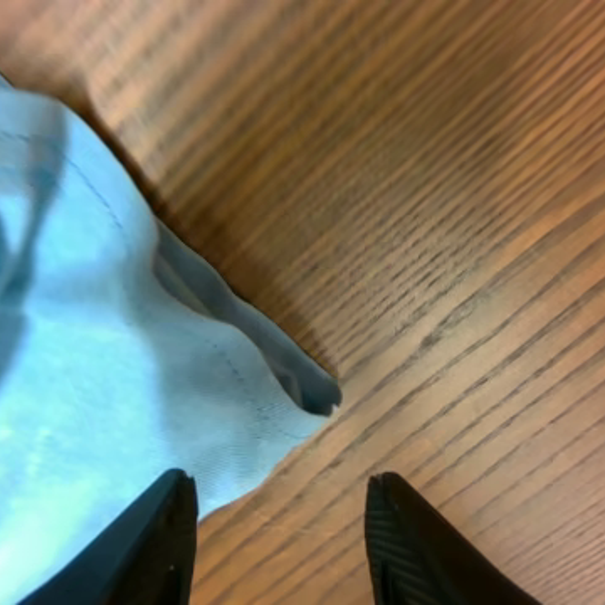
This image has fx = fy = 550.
Straight-line range from the fingertips to the cloth @ (5, 360): 10.2cm.
